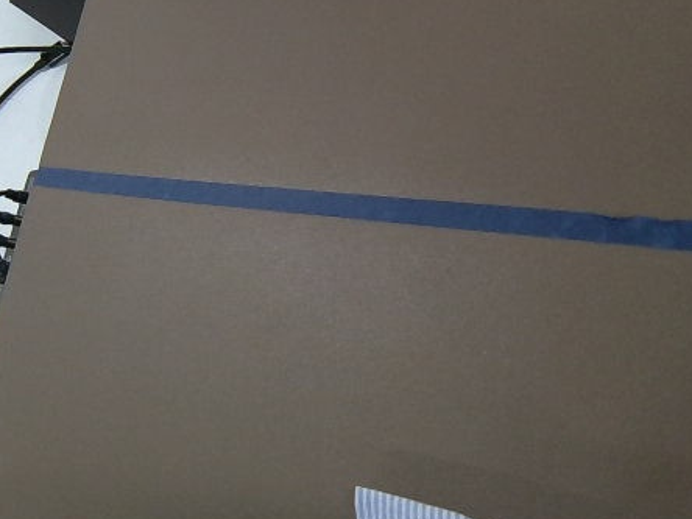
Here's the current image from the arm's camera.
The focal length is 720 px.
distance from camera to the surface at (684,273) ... 229 millimetres
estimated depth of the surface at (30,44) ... 541 millimetres
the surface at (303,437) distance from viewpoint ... 264 millimetres
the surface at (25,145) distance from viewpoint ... 515 millimetres
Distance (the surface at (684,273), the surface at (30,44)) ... 497 millimetres
